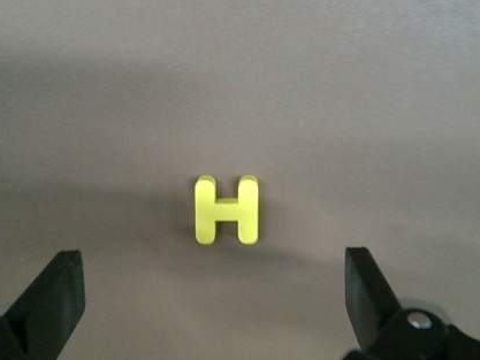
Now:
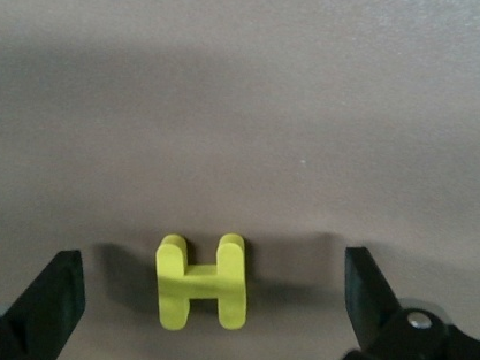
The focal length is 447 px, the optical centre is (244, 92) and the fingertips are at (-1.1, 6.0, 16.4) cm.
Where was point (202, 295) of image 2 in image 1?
[226, 218]
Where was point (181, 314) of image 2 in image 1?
[210, 232]
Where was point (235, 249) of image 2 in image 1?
[251, 184]
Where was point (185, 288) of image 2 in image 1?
[214, 212]
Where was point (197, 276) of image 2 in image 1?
[223, 204]
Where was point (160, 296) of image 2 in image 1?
[197, 217]
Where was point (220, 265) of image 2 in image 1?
[240, 197]
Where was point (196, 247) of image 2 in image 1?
[222, 185]
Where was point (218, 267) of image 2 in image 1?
[239, 199]
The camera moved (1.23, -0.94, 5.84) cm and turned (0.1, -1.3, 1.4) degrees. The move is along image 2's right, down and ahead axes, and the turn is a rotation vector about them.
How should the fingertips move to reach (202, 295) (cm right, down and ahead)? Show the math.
In image 1: (226, 218)
Lens distortion: small
Without the rotation = (226, 218) rotated by (-0.1, 1.3, -1.4) degrees = (239, 219)
Parallax in y = 219 − 295 = -76 px
Pixels from centre = 219 − 92 = 127 px
Depth = (focal length × move down − pixels from centre × move ahead) / parallax = (447 × (-0.94) − 127 × 5.84) / (-76) = (-420.18 − 741.68) / (-76) = -1161.86 / (-76) = 15.3 cm
Right of the camera = (x − centre x) × depth / focal length = (202 − 244) × 15.3 / 447 = -1.4 cm
Down from the camera = (y − centre y) × depth / focal length = (295 − 92) × 15.3 / 447 = 6.9 cm
Offset = (right, down, depth) − fingertips = (-1.4, 6.9, 15.3) − (-1.1, 6.0, 16.4) = (-0.3, 0.9, -1.1) cm
Would closing now pinch that exact spot? yes
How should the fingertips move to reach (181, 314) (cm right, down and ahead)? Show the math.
In image 1: (210, 232)
Lens distortion: small
Without the rotation = (210, 232) rotated by (-0.1, 1.3, -1.4) degrees = (224, 233)
Parallax in y = 233 − 314 = -81 px
Pixels from centre = 233 − 92 = 141 px
Depth = (focal length × move down − pixels from centre × move ahead) / parallax = (447 × (-0.94) − 141 × 5.84) / (-81) = (-420.18 − 823.44) / (-81) = -1243.62 / (-81) = 15.4 cm
Right of the camera = (x − centre x) × depth / focal length = (181 − 244) × 15.4 / 447 = -2.2 cm
Down from the camera = (y − centre y) × depth / focal length = (314 − 92) × 15.4 / 447 = 7.6 cm
Offset = (right, down, depth) − fingertips = (-2.2, 7.6, 15.4) − (-1.1, 6.0, 16.4) = (-1.1, 1.6, -1.0) cm
Would closing now pinch that exact spot? maybe
